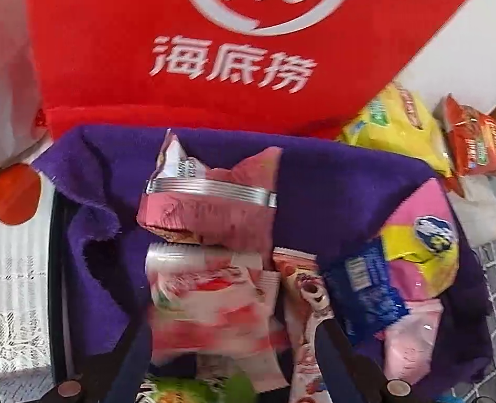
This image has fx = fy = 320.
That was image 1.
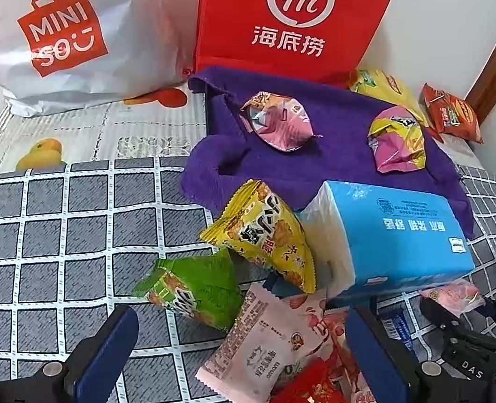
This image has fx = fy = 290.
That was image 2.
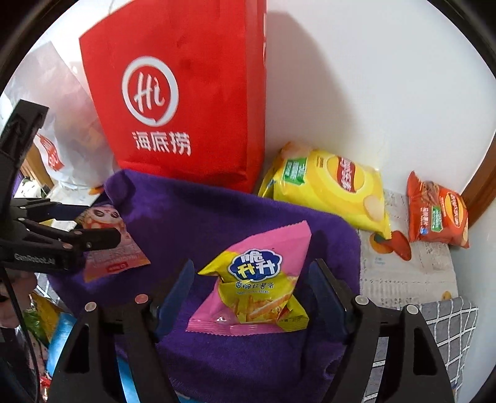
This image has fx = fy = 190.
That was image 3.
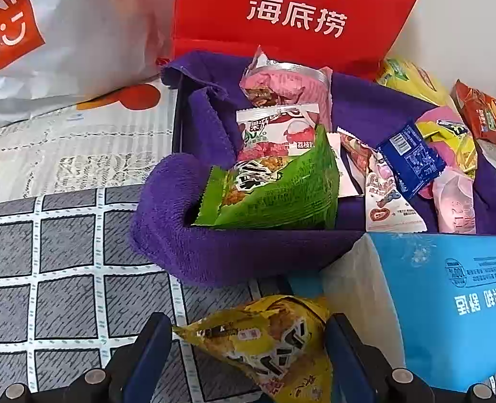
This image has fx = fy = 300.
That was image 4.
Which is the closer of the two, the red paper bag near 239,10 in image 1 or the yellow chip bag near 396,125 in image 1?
red paper bag
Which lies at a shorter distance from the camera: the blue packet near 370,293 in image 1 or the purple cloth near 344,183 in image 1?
blue packet
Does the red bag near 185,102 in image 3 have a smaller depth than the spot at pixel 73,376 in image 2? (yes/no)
no
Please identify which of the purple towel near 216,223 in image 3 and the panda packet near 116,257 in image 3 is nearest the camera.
panda packet
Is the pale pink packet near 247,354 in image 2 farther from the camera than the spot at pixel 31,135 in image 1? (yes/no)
no
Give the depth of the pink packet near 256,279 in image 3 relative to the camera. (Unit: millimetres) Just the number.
130
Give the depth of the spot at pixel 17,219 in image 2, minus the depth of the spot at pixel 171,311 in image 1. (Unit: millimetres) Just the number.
37
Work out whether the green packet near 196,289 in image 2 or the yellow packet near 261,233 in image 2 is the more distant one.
yellow packet
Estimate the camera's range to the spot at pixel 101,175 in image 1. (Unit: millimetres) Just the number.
191
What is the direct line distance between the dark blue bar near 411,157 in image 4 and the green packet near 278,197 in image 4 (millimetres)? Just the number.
153
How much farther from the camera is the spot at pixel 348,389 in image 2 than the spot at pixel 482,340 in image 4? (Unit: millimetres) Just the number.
59
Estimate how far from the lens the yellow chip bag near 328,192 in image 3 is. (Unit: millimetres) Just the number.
220
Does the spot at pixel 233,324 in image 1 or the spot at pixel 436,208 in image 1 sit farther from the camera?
spot at pixel 436,208 in image 1
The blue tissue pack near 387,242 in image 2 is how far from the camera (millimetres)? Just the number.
195
